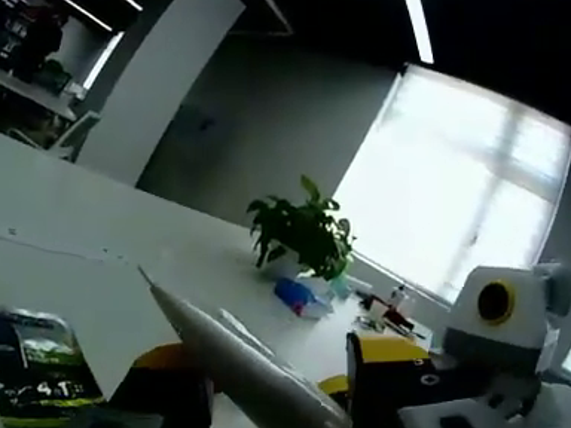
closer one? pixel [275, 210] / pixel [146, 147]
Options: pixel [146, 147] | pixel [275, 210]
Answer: pixel [275, 210]
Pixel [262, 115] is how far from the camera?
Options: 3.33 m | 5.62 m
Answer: 3.33 m
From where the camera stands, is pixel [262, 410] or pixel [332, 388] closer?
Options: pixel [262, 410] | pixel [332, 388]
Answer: pixel [262, 410]
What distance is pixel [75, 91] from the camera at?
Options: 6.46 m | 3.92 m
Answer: 3.92 m
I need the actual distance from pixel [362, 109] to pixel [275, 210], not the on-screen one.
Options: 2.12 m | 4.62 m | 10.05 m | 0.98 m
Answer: 2.12 m
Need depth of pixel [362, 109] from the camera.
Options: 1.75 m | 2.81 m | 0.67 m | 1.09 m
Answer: 2.81 m
